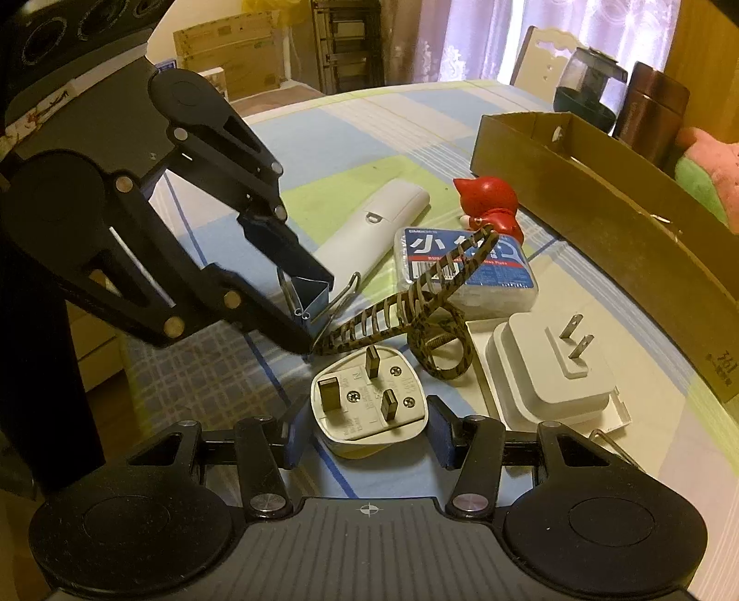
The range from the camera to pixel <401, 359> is 0.14 m.
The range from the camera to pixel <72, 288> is 0.08 m.
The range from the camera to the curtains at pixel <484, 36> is 1.18 m.
